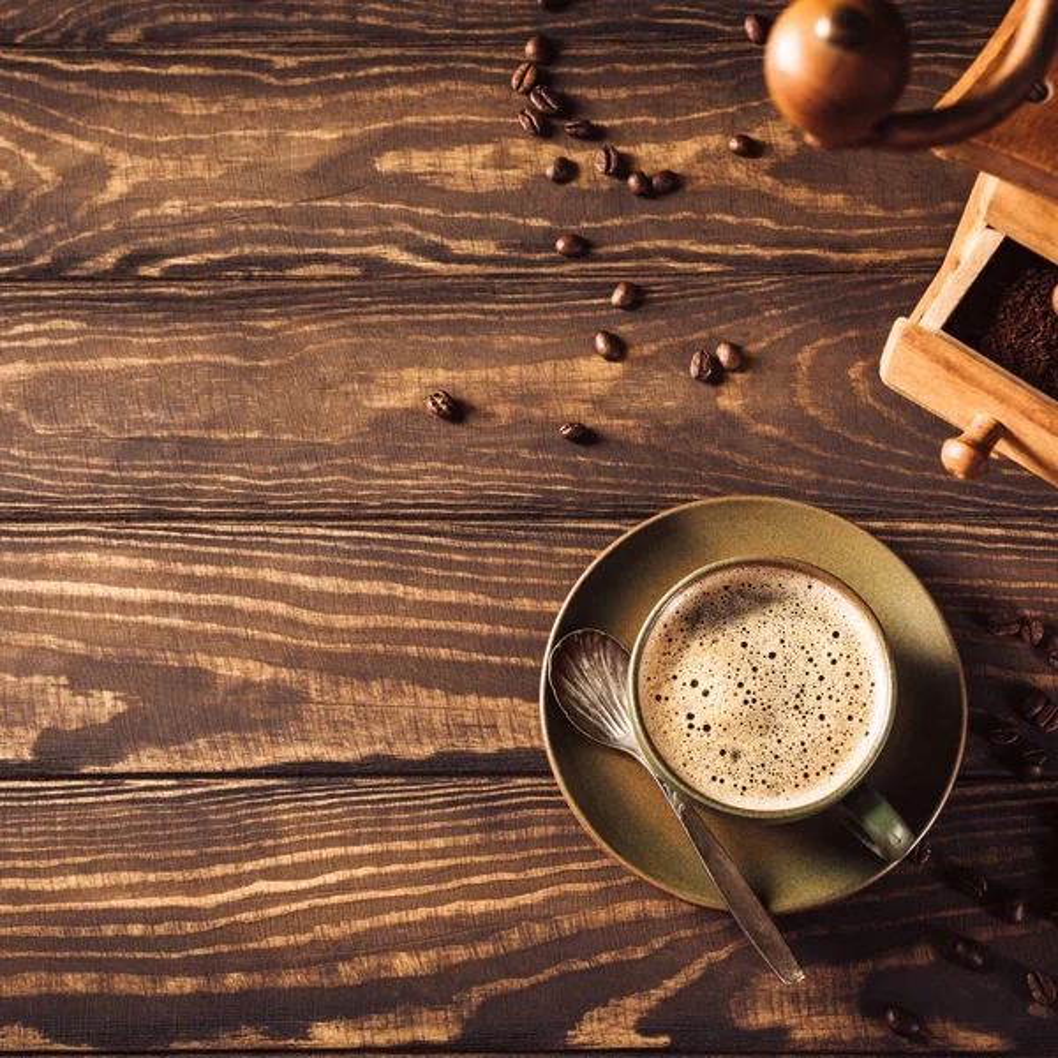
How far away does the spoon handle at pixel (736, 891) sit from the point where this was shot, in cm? 60.2 cm
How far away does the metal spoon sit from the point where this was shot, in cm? 61.6 cm
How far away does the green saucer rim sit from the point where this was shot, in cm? 61.6 cm
